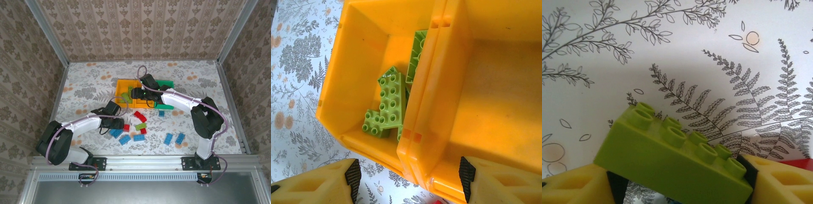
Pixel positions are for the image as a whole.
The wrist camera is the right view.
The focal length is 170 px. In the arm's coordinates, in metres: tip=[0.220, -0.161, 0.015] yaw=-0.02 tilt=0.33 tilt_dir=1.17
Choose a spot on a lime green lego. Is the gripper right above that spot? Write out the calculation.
Lime green lego: pixel (677, 159)
Going straight down, the gripper lands at: (682, 162)
Offset right in the picture: about -0.005 m
Offset up in the picture: about 0.017 m
Picture right, in the arm's axes = (cos(yaw), sin(yaw)) = (cos(-0.02), sin(-0.02)) = (1.000, -0.020)
Picture up, in the arm's axes = (-sin(yaw), cos(yaw)) = (0.020, 1.000)
Move = offset right * picture right + offset up * picture up = -0.005 * (1.000, -0.020) + 0.017 * (0.020, 1.000) = (-0.005, 0.017) m
Goal = tip + move = (0.220, -0.161) + (-0.005, 0.017) = (0.215, -0.144) m
Length of the move = sqrt((-0.005)^2 + 0.017^2) = 0.018 m
Lined up (within 0.02 m)? 0.018 < 0.02, so yes
